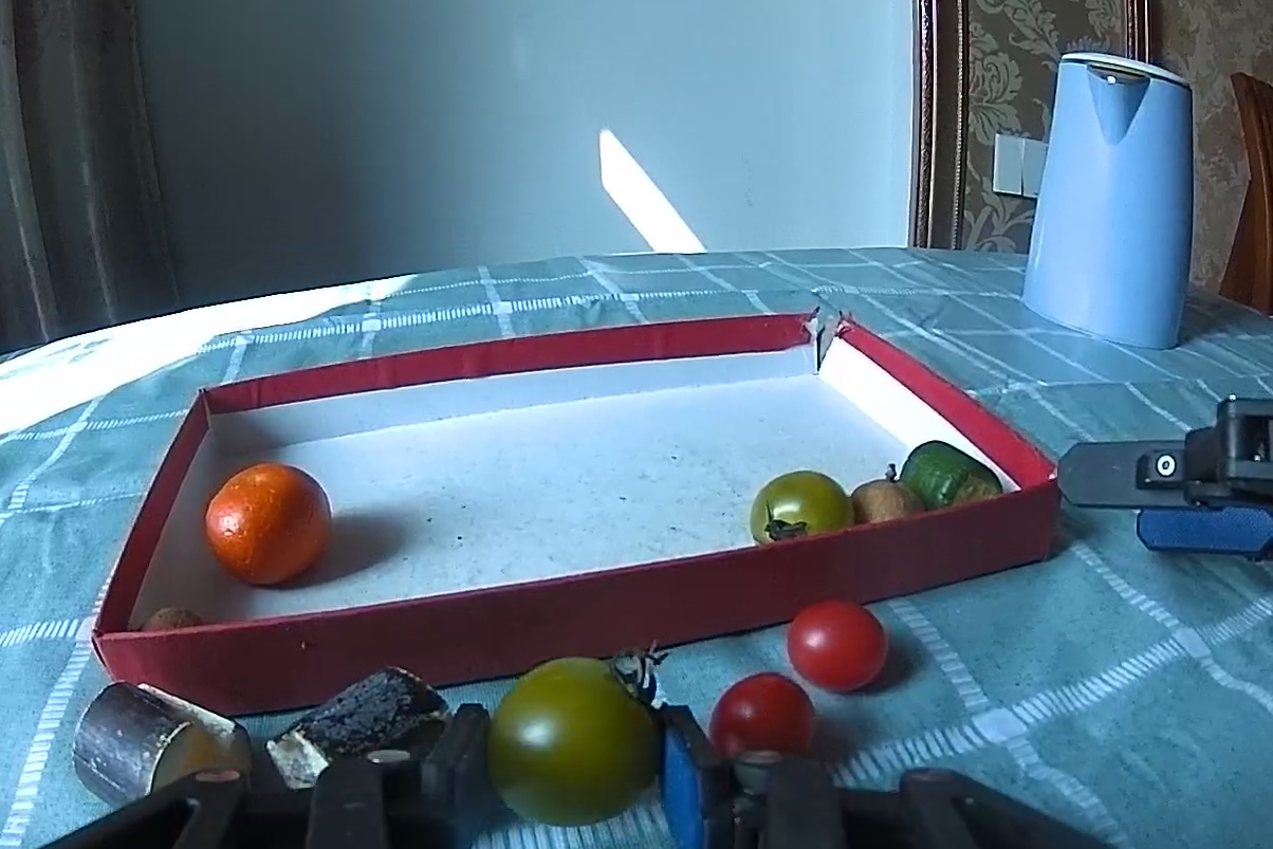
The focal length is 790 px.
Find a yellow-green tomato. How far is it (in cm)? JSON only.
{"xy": [803, 508], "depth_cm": 23.8}
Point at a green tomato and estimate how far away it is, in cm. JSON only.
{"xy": [575, 756], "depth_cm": 12.9}
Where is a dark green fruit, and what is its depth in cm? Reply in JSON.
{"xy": [951, 476], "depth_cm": 25.5}
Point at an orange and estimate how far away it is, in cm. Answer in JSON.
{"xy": [269, 539], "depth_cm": 23.9}
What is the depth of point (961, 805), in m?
0.083
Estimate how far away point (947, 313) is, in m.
0.524
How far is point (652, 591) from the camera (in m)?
0.207
